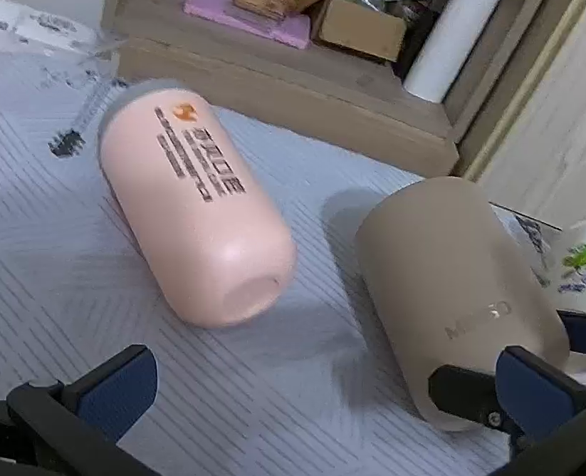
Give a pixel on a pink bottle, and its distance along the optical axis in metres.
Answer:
[194, 207], 0.206 metres

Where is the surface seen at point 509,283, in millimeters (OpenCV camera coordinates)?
(90, 20, 210)

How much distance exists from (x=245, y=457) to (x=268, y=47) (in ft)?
1.894

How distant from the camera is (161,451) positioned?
0.613 feet

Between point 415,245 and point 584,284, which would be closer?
point 415,245

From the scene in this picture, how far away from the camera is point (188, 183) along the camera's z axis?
0.211 metres

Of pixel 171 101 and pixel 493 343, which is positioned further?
pixel 171 101

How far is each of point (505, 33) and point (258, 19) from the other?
1.075 feet

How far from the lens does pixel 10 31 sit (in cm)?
71.7

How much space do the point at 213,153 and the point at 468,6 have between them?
542 mm

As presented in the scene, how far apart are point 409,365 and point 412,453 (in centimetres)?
4.3

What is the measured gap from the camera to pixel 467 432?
0.240 metres

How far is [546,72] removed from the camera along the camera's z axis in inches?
21.50

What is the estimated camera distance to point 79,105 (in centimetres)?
31.3

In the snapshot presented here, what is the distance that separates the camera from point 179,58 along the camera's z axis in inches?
23.91

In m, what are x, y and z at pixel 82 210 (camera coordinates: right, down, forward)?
(-0.107, -0.014, 0.256)

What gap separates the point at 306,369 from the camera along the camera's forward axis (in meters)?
0.238

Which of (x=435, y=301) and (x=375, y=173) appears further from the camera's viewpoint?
(x=375, y=173)
